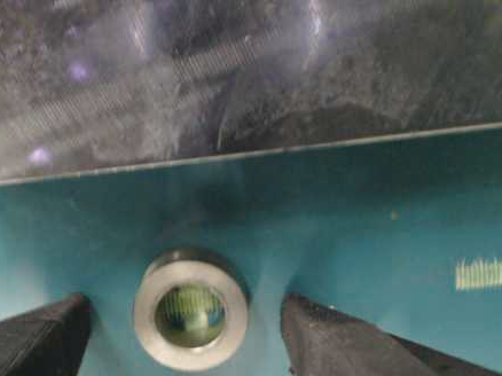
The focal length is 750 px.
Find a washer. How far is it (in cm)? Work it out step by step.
Position in the image: (191, 359)
Opposite edges: (191, 249), (191, 370)
Span in pixels = 370 - 249 = 121 px
Physical span ≈ 2.6 cm
Distance = focal length × physical span / span in pixels = 750 × 2.6 / 121 = 16.1 cm
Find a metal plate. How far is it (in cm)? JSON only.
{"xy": [187, 80], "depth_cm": 12.7}
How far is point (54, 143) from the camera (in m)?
0.13
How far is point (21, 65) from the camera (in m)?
0.13
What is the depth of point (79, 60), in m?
0.13
